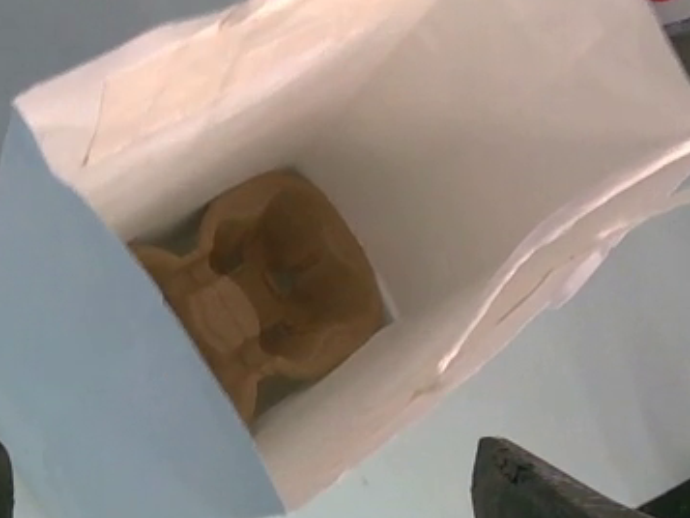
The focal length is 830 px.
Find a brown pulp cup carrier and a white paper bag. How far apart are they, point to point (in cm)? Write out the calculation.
Brown pulp cup carrier: pixel (254, 319), depth ≈ 41.2 cm
White paper bag: pixel (459, 78), depth ≈ 35.1 cm
Offset in the image plane ≈ 13.2 cm
Depth offset = 41.2 - 35.1 = 6.1 cm
Total distance = √(offset in the image plane² + depth offset²) = √(13.2² + 6.1²) = 14.5 cm
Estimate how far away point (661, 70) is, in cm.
28.2
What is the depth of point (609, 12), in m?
0.29
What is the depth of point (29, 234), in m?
0.22
